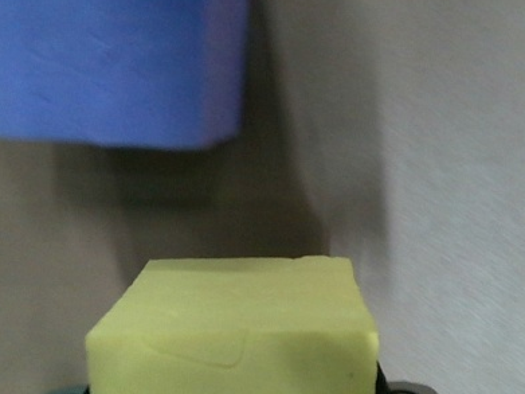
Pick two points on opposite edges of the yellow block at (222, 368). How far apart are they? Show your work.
Real span ≈ 5.8 cm
Opposite edges: (89, 368), (375, 368)
Span in the image = 375 − 89 = 286 px
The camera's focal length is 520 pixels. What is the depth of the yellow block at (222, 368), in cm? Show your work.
Distance = focal length × real span / span in the image = 520 × 5.8 / 286 = 10.5 cm
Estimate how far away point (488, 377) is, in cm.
18.4
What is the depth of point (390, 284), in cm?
18.3
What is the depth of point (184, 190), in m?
0.18
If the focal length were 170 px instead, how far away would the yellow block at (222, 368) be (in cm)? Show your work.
Distance = focal length × real span / span in the image = 170 × 5.8 / 286 = 3.4 cm
